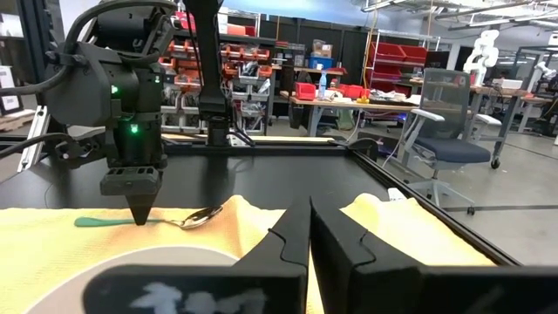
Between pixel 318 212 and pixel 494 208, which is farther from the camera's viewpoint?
pixel 494 208

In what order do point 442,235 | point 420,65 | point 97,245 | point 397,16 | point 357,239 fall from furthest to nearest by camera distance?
point 397,16, point 420,65, point 442,235, point 97,245, point 357,239

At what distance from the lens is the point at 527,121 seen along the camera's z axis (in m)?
4.689

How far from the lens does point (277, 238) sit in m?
0.069

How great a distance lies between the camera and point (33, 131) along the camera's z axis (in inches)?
21.51

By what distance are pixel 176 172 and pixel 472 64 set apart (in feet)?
11.722

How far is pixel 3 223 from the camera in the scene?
0.335 metres

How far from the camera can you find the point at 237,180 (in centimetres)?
54.6

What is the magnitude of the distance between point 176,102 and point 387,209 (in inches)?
77.23

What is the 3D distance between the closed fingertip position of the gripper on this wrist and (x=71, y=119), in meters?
0.252

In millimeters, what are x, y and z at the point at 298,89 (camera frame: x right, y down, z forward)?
(156, -580, 2364)

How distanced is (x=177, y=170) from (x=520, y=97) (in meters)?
3.794

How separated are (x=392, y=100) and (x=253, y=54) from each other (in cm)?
136.2

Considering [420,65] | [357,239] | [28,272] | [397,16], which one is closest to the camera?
[357,239]

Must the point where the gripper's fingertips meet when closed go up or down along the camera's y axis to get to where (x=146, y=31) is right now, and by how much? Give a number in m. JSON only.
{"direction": "up", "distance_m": 0.159}

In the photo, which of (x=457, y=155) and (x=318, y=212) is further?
(x=457, y=155)

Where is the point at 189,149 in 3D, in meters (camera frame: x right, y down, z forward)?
(-0.212, -0.021, 0.661)

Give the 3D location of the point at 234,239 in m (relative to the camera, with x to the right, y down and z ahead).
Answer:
(-0.057, 0.100, 0.348)

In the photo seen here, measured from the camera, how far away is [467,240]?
0.408 metres

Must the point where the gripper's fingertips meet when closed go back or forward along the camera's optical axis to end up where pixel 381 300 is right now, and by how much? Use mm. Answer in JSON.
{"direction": "back", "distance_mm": 63}

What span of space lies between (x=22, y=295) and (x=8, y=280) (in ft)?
0.103

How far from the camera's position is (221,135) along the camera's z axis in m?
0.692

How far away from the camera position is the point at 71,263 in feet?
0.991

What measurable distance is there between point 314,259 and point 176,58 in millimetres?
2258

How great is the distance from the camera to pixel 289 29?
12.340 ft

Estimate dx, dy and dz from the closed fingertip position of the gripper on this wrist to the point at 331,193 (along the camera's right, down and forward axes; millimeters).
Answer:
(87, 47, 422)

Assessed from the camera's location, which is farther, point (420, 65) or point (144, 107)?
point (420, 65)
